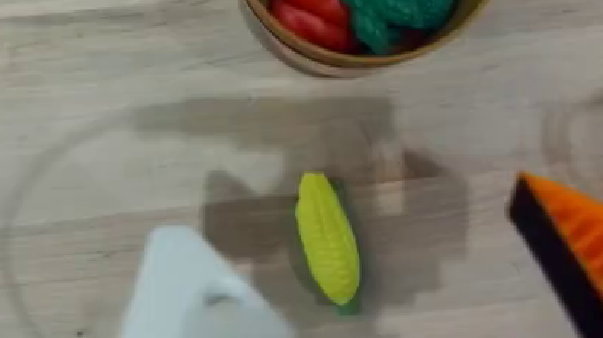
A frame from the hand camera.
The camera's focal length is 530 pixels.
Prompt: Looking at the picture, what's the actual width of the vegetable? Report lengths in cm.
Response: around 3.6 centimeters

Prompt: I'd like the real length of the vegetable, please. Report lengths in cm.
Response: around 9.3 centimeters

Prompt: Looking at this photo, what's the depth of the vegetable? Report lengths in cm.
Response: around 32.6 centimeters

